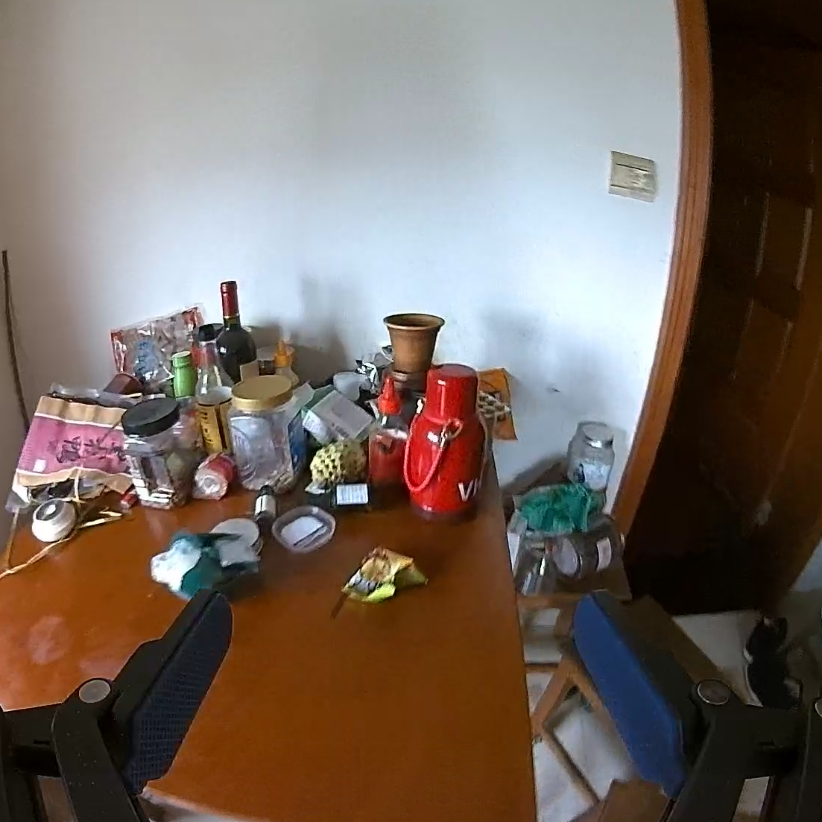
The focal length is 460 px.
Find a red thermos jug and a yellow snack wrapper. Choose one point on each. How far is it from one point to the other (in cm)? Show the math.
Red thermos jug: pixel (448, 440), depth ≈ 52.6 cm
Yellow snack wrapper: pixel (381, 574), depth ≈ 49.9 cm
Gap across the image ≈ 16.9 cm
Depth gap = 52.6 - 49.9 = 2.7 cm
Distance = √(gap across the image² + depth gap²) = √(16.9² + 2.7²) = 17.1 cm
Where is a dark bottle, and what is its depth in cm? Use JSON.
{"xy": [236, 349], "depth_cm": 66.2}
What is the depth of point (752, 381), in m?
1.20
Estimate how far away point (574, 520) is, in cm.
78.2
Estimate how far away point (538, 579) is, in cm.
82.0
